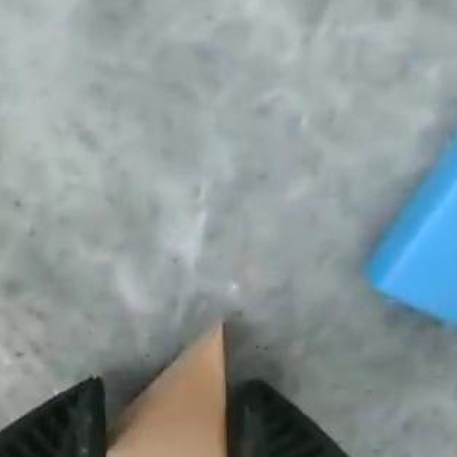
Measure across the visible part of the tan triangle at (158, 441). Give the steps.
Actual span ~ 2.3 cm
Edges: (107, 445), (226, 438)
Span in pixels = sqrt((226 - 107)**2 + (445 - 438)**2) = 119 px
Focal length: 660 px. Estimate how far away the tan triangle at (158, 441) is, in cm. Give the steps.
Depth = focal length * actual span / span in pixels = 660 * 2.3 / 119 = 12.8 cm
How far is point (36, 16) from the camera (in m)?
0.10
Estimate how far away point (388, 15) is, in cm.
9.5
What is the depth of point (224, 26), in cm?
9.5
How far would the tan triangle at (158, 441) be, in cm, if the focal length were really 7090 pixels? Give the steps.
Depth = focal length * actual span / span in pixels = 7090 * 2.3 / 119 = 137.0 cm
